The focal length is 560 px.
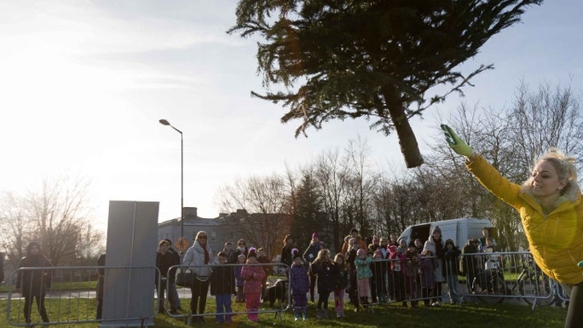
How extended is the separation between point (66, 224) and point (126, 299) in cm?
3270

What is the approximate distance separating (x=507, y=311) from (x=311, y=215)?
44.4m

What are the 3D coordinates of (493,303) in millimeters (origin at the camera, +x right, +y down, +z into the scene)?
(5001, 3463, 13281)

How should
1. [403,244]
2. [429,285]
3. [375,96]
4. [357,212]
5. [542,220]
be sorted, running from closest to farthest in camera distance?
[542,220], [375,96], [429,285], [403,244], [357,212]

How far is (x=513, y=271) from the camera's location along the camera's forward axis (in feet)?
42.3

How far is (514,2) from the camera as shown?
11.3 metres

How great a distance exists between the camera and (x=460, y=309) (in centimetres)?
1256

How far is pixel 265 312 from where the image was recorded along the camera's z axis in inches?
486

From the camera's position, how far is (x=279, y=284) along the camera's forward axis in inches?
574

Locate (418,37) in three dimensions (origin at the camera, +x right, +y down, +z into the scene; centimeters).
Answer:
(257, -255, 1101)

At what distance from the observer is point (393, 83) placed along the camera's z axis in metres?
10.4

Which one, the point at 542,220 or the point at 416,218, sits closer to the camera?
the point at 542,220

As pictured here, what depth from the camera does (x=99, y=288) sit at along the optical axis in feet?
42.1

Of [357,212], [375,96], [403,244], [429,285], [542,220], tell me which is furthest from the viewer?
[357,212]

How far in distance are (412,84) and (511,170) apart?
20372mm

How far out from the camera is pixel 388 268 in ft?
45.3

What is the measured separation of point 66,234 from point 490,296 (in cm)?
3542

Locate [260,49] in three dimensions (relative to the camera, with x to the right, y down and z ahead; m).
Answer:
(-0.61, -2.35, 11.64)

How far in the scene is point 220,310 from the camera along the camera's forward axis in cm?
1275

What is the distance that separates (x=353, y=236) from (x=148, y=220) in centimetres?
534

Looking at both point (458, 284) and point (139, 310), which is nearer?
point (139, 310)

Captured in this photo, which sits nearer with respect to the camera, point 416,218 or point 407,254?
point 407,254

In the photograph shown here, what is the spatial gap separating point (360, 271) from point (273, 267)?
2128mm
